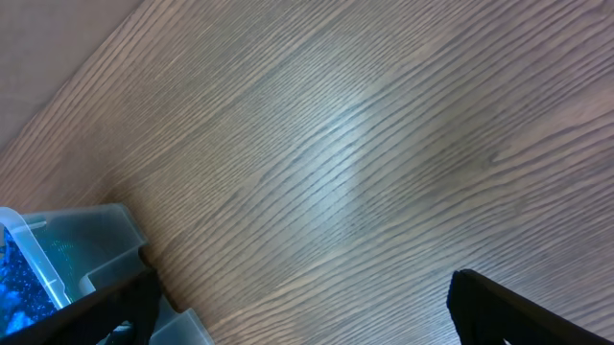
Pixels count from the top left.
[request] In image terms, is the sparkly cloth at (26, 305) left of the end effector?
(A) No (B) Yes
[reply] (B)
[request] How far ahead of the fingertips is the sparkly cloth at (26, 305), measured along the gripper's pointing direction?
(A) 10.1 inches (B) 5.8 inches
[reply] (B)
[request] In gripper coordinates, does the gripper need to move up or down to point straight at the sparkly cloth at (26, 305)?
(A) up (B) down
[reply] (B)
